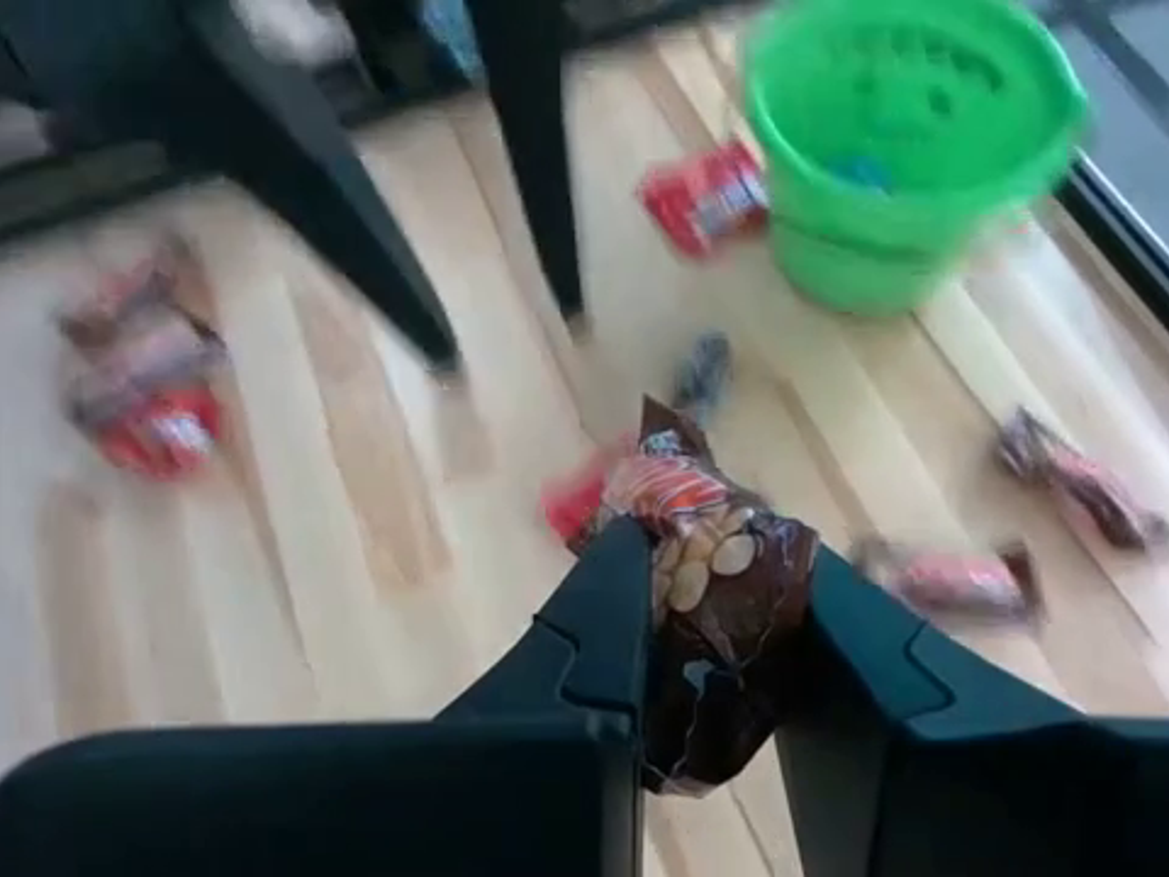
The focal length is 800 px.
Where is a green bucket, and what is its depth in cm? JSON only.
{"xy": [914, 135], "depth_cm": 49.3}
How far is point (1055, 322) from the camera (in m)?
0.489
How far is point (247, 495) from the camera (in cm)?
45.1
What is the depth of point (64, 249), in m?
0.527
